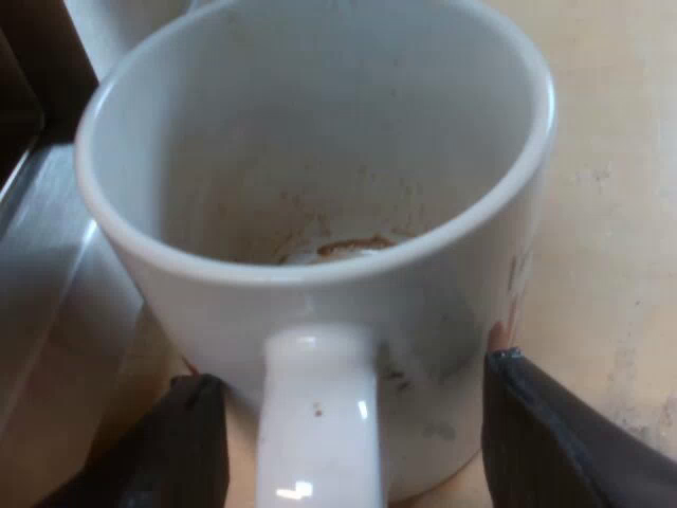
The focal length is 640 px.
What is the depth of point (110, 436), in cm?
17.9
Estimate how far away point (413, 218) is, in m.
0.179
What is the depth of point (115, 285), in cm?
16.5
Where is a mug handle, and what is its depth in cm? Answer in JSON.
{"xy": [318, 429], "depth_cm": 8.8}
